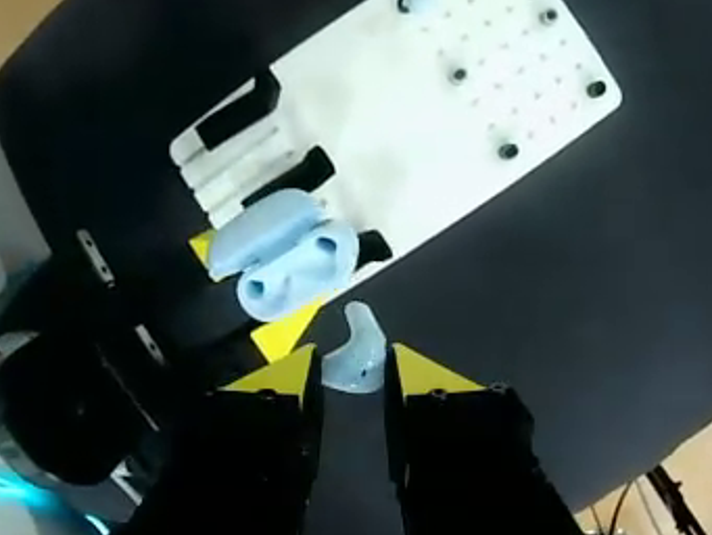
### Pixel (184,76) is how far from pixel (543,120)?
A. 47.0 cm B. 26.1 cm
B

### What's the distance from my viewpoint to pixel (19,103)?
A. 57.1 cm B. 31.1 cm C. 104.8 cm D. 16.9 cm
B

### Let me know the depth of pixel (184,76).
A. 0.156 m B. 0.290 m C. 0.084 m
B

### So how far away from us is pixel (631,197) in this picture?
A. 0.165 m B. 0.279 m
B

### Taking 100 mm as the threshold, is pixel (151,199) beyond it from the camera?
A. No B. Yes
B

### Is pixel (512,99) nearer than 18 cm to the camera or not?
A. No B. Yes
A

